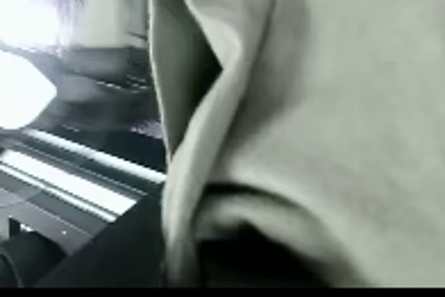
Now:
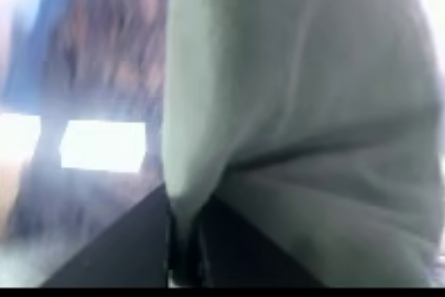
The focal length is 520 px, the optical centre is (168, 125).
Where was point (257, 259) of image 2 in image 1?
on the gripper
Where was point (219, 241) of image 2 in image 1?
on the gripper
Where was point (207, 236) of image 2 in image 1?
on the gripper
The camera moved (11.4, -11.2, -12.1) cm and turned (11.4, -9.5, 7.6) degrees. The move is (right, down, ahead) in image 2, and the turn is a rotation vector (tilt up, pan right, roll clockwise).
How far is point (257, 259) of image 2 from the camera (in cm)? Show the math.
Match in image 1: it moves with the camera, so can't triangulate
Estimated depth: about 10.9 cm
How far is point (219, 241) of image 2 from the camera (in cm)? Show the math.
Match in image 1: it moves with the camera, so can't triangulate
Estimated depth: about 12.2 cm
